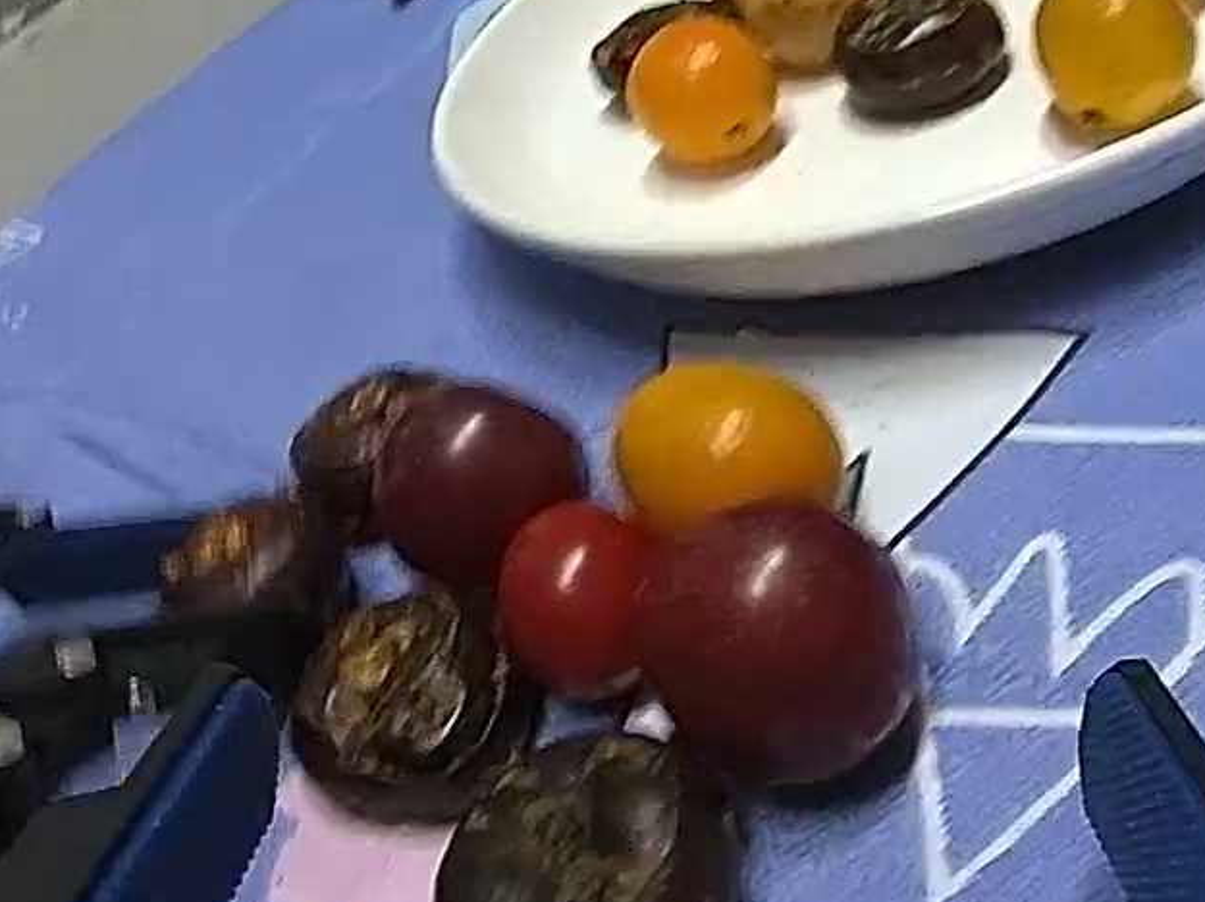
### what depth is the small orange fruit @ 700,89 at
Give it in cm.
Looks like 28.0 cm.

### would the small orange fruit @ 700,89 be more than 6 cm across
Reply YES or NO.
NO.

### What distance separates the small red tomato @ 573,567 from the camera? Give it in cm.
Roughly 18.1 cm.

